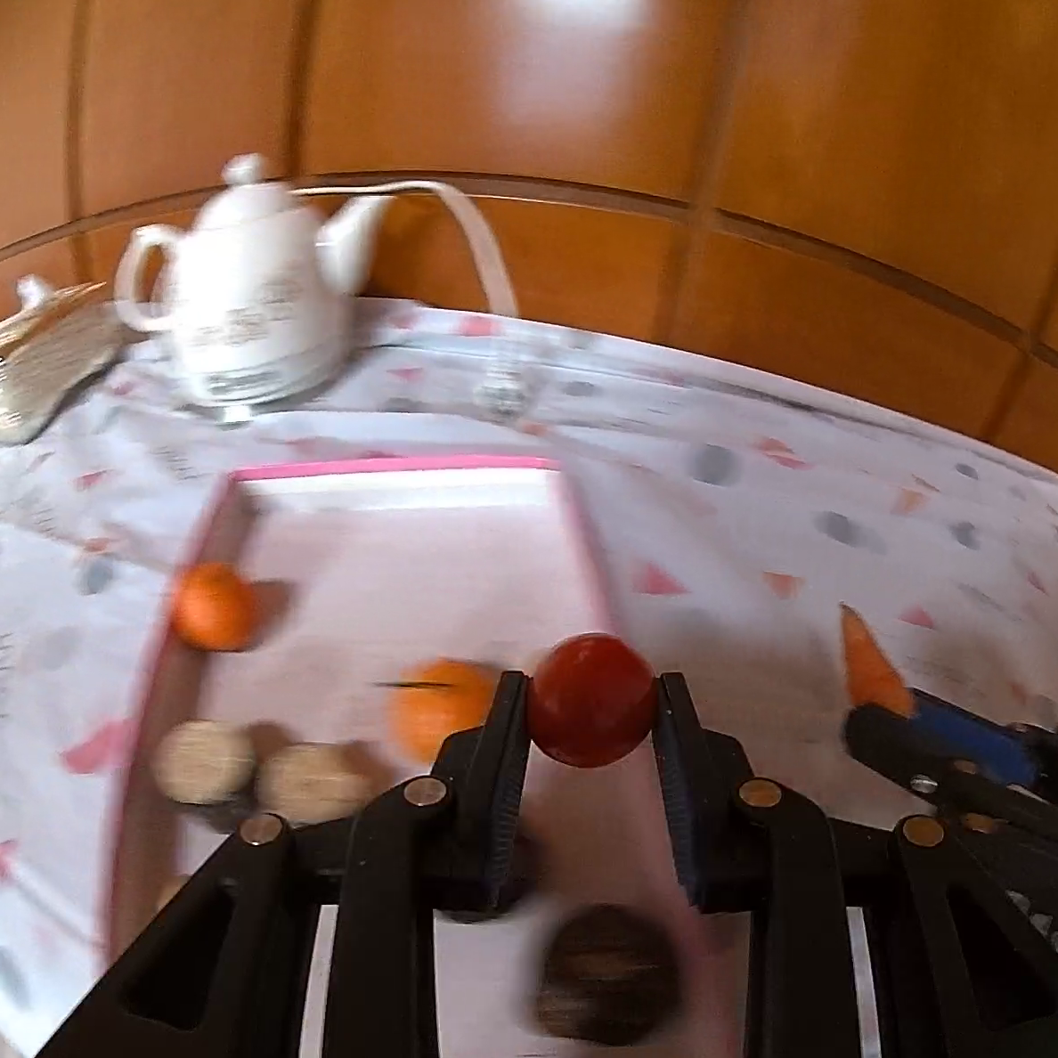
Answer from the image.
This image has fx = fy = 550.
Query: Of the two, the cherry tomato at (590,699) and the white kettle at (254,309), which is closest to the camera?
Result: the cherry tomato
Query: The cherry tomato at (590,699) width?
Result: 0.029 meters
